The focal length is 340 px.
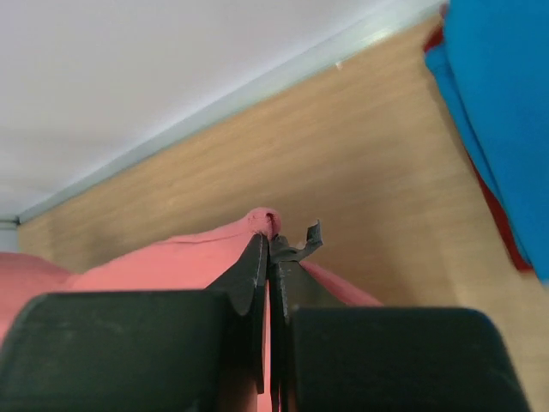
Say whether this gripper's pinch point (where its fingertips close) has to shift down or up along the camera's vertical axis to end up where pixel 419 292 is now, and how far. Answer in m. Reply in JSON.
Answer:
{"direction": "down", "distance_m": 0.054}

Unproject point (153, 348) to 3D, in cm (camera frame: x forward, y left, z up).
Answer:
(3.1, 1.1, -1.3)

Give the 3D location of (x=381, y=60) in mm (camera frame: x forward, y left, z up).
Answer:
(310, -98, 135)

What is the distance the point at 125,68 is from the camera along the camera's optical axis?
34.2 cm

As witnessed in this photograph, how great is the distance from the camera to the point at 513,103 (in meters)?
0.208

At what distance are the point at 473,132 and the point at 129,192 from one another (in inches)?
17.91

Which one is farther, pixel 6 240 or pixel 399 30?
pixel 6 240

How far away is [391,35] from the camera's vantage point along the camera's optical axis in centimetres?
30.8

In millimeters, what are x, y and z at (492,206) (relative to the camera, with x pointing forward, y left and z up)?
(249, -163, -1)

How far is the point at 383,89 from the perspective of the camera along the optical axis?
0.307m

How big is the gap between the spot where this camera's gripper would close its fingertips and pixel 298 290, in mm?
63

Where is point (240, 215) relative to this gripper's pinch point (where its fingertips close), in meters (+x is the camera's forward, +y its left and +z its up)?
(0.239, 0.038, 0.006)

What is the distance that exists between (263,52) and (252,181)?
138mm

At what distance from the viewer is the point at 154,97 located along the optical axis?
1.315 ft

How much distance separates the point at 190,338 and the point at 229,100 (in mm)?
412

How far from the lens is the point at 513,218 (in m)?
0.212

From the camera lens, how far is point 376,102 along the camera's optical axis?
1.017ft

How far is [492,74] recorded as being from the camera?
0.212 metres

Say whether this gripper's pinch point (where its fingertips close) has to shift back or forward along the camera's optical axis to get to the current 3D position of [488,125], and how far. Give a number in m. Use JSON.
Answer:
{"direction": "forward", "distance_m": 0.066}

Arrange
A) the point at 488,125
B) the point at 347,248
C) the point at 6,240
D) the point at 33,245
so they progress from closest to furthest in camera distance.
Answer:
the point at 488,125, the point at 347,248, the point at 33,245, the point at 6,240

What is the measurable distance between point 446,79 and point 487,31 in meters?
0.037

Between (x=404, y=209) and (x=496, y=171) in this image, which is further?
(x=404, y=209)

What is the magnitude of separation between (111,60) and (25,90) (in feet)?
0.350

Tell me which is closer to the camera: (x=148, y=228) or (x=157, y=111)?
(x=157, y=111)

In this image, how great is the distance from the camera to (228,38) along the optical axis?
0.326m

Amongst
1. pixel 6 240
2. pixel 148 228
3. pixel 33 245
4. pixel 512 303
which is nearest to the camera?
pixel 512 303

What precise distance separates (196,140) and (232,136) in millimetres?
61
